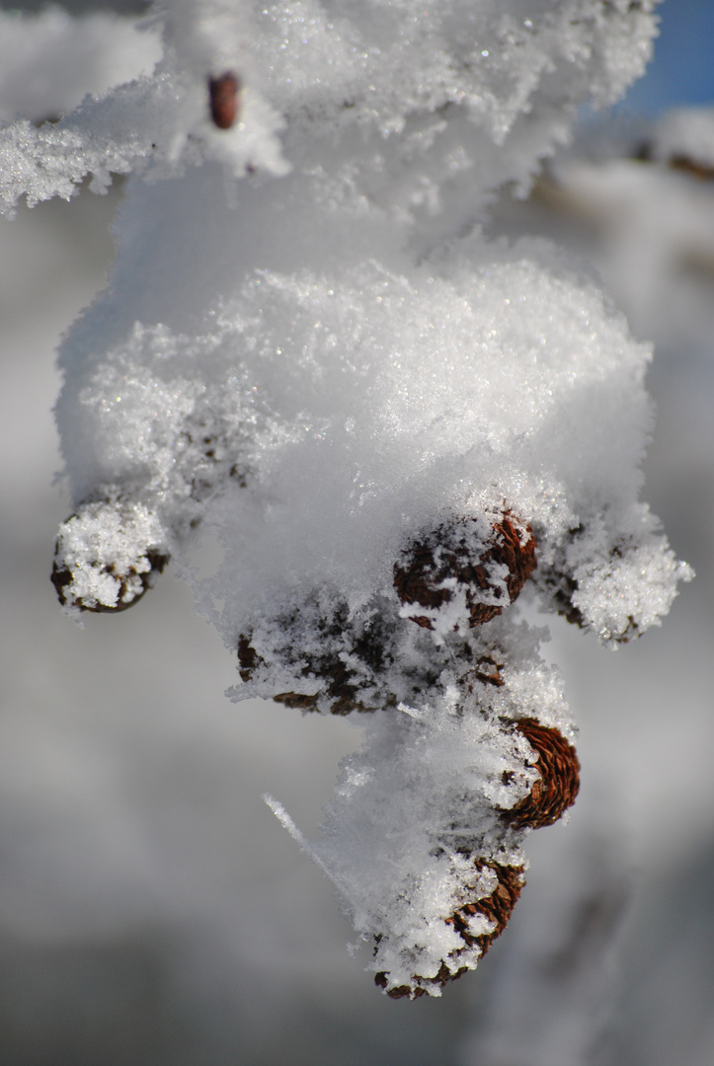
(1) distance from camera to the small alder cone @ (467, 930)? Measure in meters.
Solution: 0.052 m
